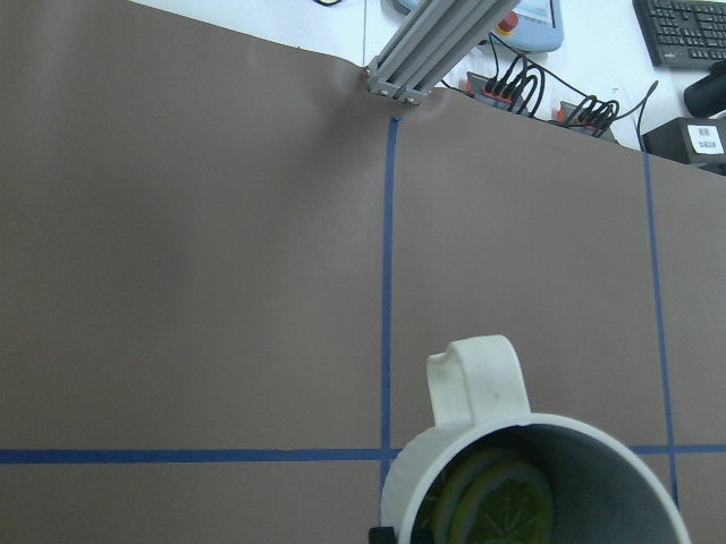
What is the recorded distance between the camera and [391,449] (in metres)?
0.50

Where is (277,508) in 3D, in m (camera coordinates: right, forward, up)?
(-0.073, 0.444, -0.197)

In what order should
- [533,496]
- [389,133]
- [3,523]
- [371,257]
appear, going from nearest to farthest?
[533,496] → [3,523] → [371,257] → [389,133]

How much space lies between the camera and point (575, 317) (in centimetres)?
62.6

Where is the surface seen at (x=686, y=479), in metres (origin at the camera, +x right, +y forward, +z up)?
(0.398, 0.646, -0.252)

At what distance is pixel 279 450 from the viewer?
17.92 inches

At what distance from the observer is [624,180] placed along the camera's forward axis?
0.71m

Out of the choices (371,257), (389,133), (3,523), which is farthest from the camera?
(389,133)

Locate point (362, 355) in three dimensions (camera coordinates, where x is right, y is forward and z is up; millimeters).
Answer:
(-1, 505, -77)

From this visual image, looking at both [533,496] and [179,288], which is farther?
[179,288]

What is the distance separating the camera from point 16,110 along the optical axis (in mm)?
426

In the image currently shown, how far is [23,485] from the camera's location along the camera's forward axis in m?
0.38

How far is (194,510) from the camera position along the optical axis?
41.9 cm

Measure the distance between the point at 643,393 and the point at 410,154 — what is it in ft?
1.34

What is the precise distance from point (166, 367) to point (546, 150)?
51.1 cm

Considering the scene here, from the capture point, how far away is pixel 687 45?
997 mm

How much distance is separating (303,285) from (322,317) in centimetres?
3.6

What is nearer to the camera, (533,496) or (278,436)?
(533,496)

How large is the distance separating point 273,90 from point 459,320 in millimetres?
302

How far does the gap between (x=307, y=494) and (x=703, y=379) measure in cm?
55.6

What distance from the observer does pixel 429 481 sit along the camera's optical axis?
0.19m

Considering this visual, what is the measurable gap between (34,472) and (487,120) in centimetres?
56.6

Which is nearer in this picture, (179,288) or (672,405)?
(179,288)
